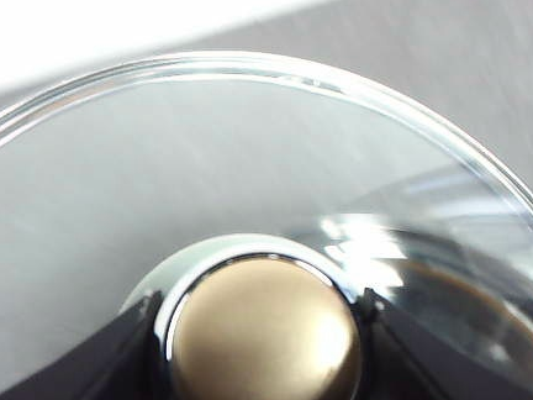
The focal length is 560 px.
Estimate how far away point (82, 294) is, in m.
0.47
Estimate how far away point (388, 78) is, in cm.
64.5
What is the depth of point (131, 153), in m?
0.58
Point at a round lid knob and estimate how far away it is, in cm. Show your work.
Pixel: (267, 347)
Opposite edges: (173, 354), (360, 354)
Apparent span = 360 − 173 = 187 px
True span ≈ 3.1 cm
Depth = focal length × true span ÷ apparent span = 560 × 3.1 ÷ 187 = 9.3 cm
